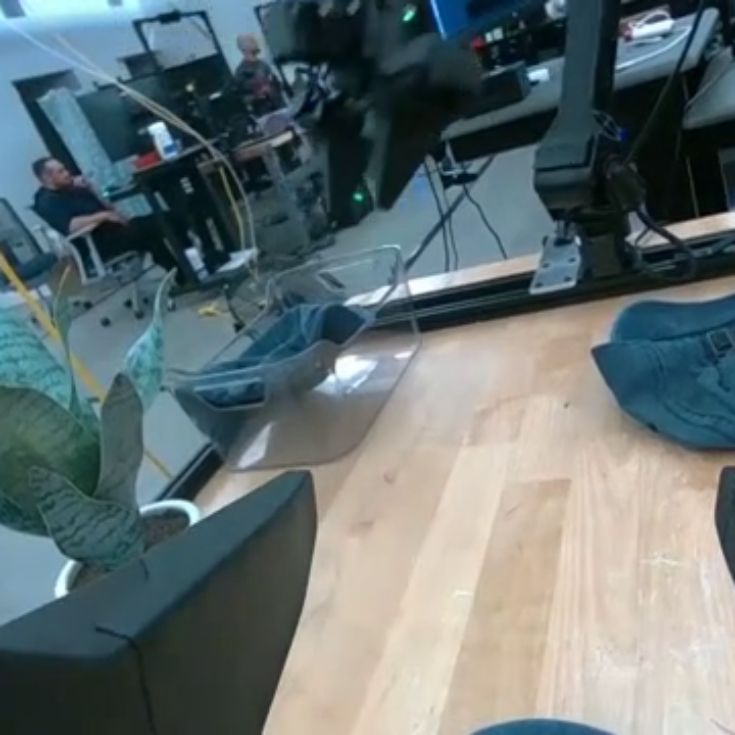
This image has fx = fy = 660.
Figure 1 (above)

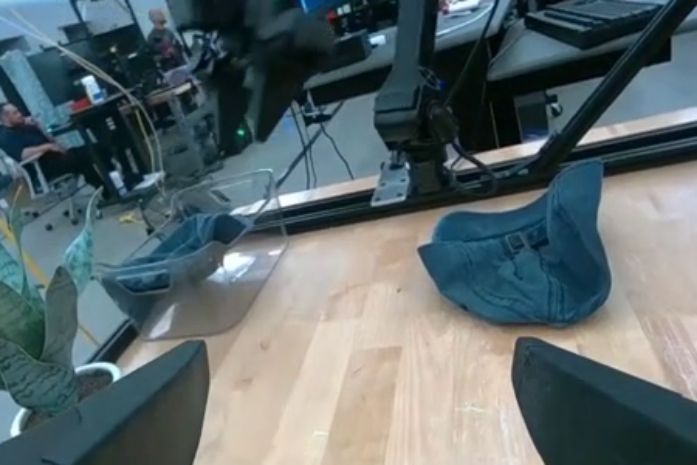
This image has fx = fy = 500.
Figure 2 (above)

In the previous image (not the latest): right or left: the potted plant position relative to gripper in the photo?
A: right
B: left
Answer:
B
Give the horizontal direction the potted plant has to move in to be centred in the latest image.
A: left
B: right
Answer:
B
